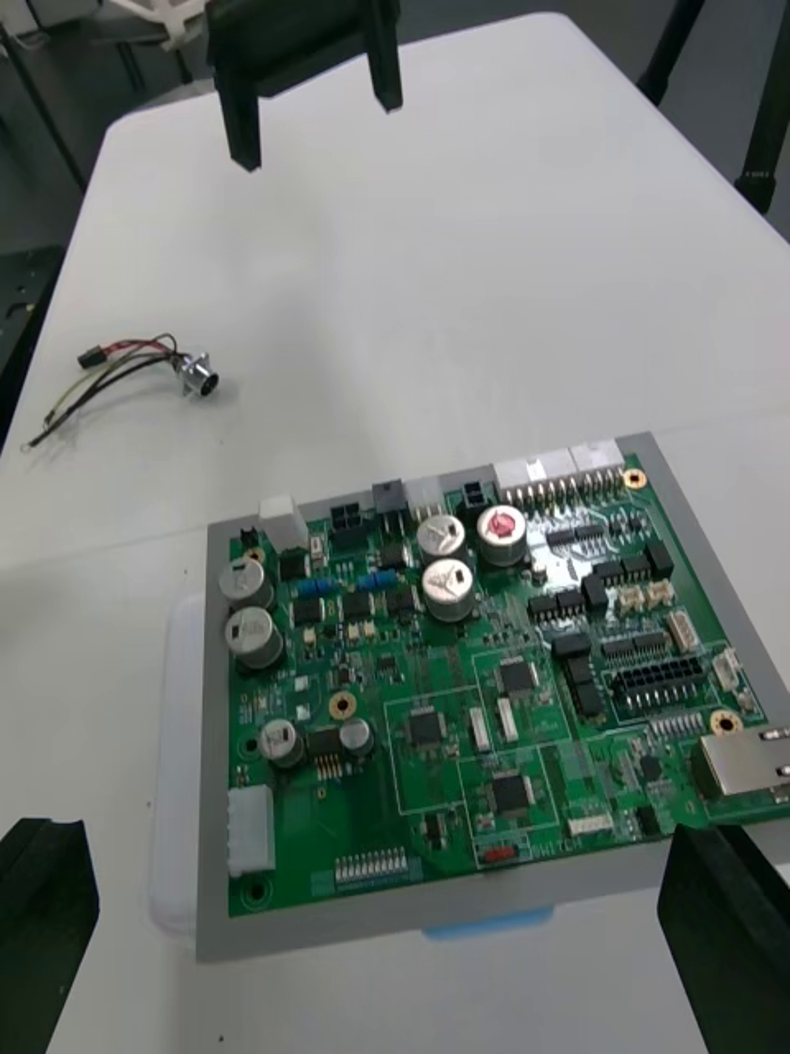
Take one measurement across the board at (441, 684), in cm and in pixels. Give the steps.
Real size ≈ 16.9 cm
Endpoints: (229, 723), (723, 634)
Apparent size = √((723 - 229)² + (723 - 634)²) = 502 px
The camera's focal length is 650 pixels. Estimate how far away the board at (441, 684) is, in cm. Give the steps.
Distance from the camera = focal length · real size / apparent size = 650 · 16.9 / 502 = 21.9 cm
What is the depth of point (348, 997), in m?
0.29
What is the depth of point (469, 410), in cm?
49.6
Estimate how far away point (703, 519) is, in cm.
40.1
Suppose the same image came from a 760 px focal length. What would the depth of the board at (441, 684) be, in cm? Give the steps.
Distance from the camera = focal length · real size / apparent size = 760 · 16.9 / 502 = 25.6 cm
